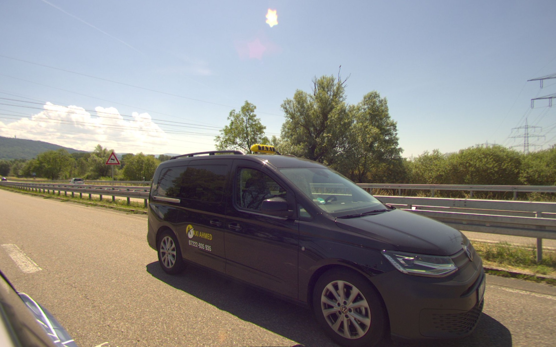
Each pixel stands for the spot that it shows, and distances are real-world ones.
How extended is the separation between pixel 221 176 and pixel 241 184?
1.50 feet

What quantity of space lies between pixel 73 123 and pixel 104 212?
35.9 meters

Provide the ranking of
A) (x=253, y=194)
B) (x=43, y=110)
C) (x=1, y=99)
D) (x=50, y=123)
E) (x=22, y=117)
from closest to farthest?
1. (x=253, y=194)
2. (x=1, y=99)
3. (x=43, y=110)
4. (x=22, y=117)
5. (x=50, y=123)

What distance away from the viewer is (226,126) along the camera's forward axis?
39710mm

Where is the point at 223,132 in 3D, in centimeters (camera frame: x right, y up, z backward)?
(-644, 504, -3752)

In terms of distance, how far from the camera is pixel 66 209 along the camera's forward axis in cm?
1404

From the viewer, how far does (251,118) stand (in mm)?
42564

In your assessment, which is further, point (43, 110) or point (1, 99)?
point (43, 110)

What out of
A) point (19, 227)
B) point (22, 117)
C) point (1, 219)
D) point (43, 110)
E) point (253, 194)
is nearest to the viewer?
point (253, 194)

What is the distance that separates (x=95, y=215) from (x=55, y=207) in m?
5.89

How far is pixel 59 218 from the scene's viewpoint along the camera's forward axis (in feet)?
35.5

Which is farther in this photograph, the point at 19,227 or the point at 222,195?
the point at 19,227

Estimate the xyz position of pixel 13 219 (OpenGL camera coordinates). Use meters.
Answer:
(-9.71, -1.71, -10.76)

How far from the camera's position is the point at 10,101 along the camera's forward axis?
27.6 m

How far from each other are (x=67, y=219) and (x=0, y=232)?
7.79ft

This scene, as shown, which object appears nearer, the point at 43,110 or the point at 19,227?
the point at 19,227

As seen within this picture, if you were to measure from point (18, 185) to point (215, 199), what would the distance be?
166 feet

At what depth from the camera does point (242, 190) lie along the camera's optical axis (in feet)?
17.8

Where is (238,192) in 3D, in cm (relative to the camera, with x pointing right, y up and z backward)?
(-69, -38, -567)

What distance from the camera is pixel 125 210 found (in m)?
13.0

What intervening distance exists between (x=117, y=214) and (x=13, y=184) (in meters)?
42.9

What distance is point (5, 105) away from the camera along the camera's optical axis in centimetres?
2965

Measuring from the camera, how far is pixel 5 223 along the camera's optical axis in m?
9.64
